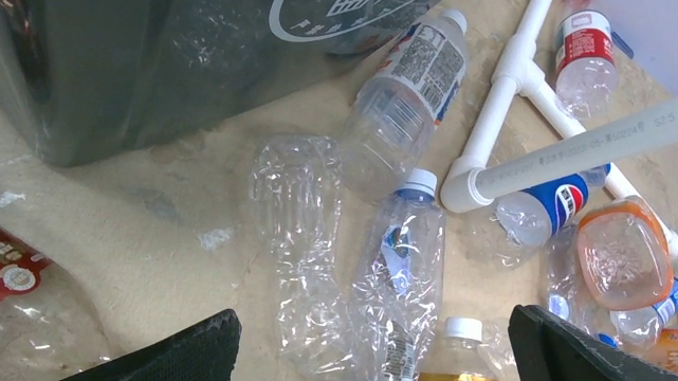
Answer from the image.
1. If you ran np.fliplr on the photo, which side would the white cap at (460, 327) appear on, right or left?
left
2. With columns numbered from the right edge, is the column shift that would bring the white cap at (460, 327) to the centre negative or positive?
positive
